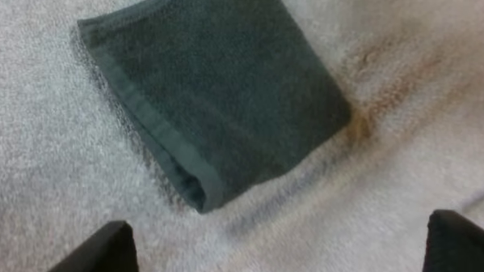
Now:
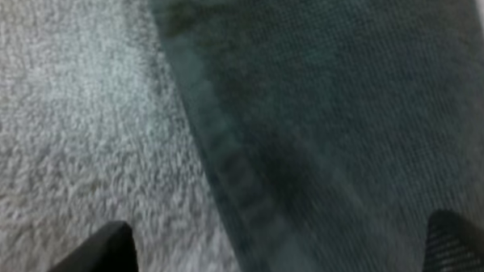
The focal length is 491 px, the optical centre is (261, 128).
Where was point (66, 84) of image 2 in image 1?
[45, 90]
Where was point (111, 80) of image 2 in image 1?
[70, 84]
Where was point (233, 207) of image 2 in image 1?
[159, 144]
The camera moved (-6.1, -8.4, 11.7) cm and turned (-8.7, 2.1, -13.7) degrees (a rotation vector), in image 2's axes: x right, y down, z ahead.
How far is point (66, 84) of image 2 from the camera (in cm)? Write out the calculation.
Same point in image 1: (45, 90)
Lens distortion: small
Corrected for the turn = (45, 90) rotated by (8.7, -2.1, 13.7) degrees = (41, -43)
Shift in y = -43 - 84 = -127 px
Pixels from centre = -43 - 128 = -171 px
Depth = (focal length * move down - pixels from centre * move ahead) / shift = (491 * (-8.4) - (-171) * 11.7) / (-127) = (-4124.4 - (-2000.7)) / (-127) = -2123.7 / (-127) = 16.7 cm
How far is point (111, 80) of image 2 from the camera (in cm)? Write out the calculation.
Same point in image 1: (70, 84)
Lens distortion: small
Corrected for the turn = (70, 84) rotated by (8.7, -2.1, 13.7) degrees = (68, -42)
Shift in y = -42 - 80 = -122 px
Pixels from centre = -42 - 128 = -170 px
Depth = (focal length * move down - pixels from centre * move ahead) / shift = (491 * (-8.4) - (-170) * 11.7) / (-122) = (-4124.4 - (-1989)) / (-122) = -2135.4 / (-122) = 17.5 cm
